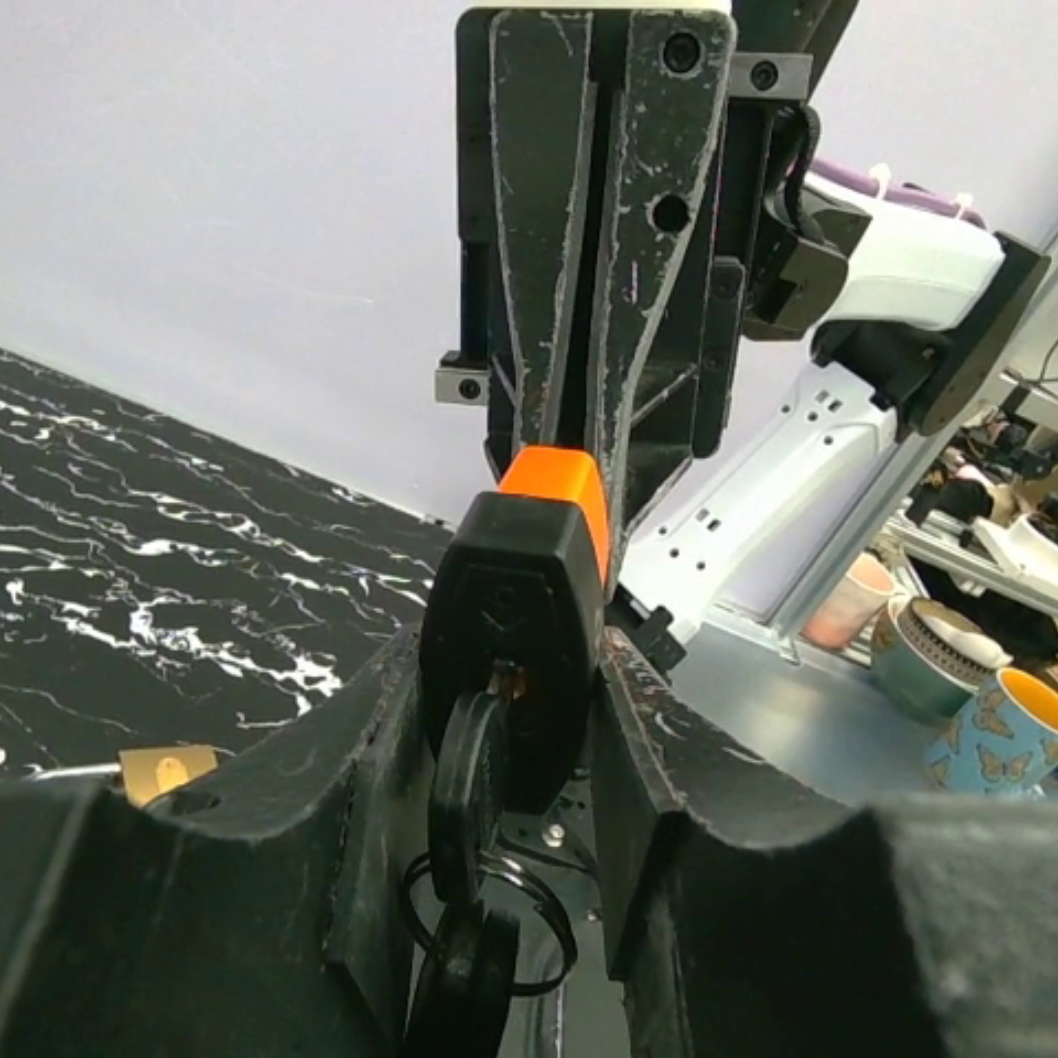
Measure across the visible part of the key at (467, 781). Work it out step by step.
True size ≈ 2.7 cm
Endpoints: (461, 903), (472, 692)
Size in the image = √((472 - 461)² + (903 - 692)²) = 211 px
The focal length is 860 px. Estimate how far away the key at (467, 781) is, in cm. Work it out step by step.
Depth = focal length × true size / size in the image = 860 × 2.7 / 211 = 11.0 cm
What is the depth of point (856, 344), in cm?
52.0
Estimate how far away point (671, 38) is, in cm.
17.3
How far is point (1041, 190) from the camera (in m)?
0.692
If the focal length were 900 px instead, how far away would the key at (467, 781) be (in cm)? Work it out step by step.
Depth = focal length × true size / size in the image = 900 × 2.7 / 211 = 11.5 cm
